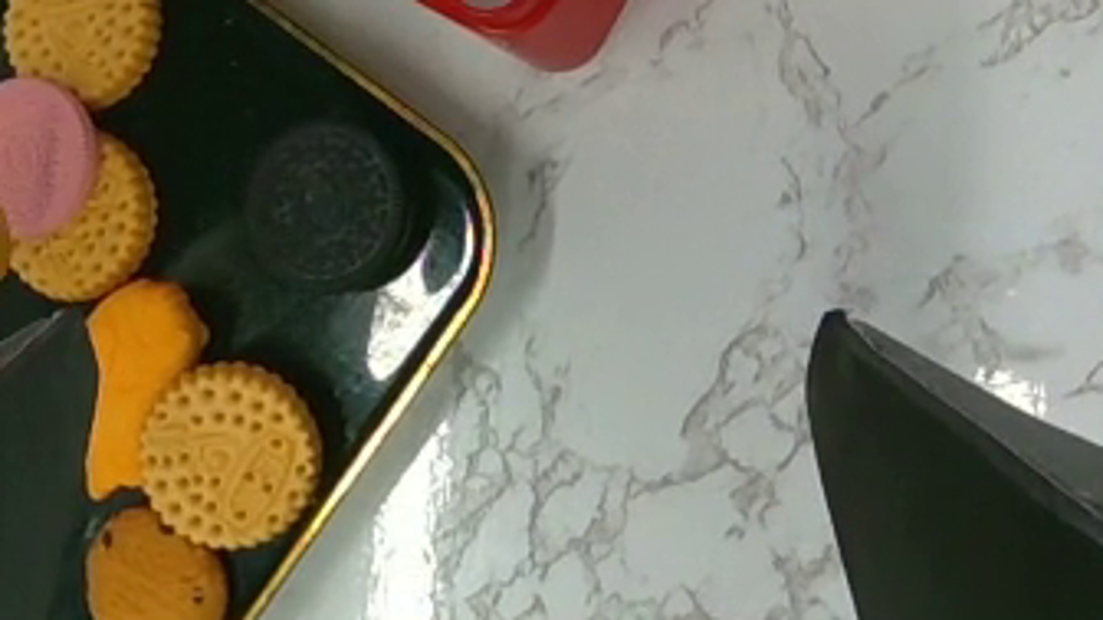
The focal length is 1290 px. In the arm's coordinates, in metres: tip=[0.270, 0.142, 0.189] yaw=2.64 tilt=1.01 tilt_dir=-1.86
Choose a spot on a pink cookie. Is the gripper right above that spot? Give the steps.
Pink cookie: at (24, 139)
Spot straight below the gripper: (678, 334)
Error right in the picture ≈ -0.173 m
Error up in the picture ≈ 0.053 m
Picture right, in the arm's axes = (cos(yaw), sin(yaw)) = (cos(2.64), sin(2.64)) = (-0.877, 0.481)
Picture up, in the arm's axes = (-sin(yaw), cos(yaw)) = (-0.481, -0.877)
Move = error right × picture right + error up × picture up = -0.173 × (-0.877, 0.481) + 0.053 × (-0.481, -0.877) = (0.126, -0.130) m
New position = tip + move = (0.270, 0.142) + (0.126, -0.130) = (0.396, 0.012) m
Distance to move = √(0.126² + (-0.130)²) = 0.181 m
Lined up (within 0.02 m)? 0.181 ≥ 0.02, so no
